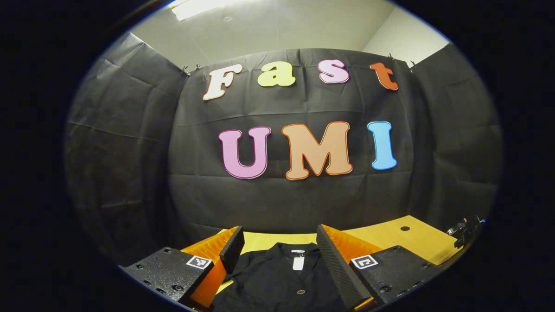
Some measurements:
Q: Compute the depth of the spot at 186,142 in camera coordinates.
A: 85.6cm
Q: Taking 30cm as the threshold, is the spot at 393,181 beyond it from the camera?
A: Yep
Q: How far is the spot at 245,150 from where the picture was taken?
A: 77.5cm
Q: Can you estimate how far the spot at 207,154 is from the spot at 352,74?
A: 103.1cm
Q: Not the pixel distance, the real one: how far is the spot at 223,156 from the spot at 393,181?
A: 95.6cm
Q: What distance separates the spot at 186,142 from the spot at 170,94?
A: 47.0cm
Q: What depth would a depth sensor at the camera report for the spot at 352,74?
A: 67.1cm
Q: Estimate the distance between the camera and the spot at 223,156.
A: 79.1cm
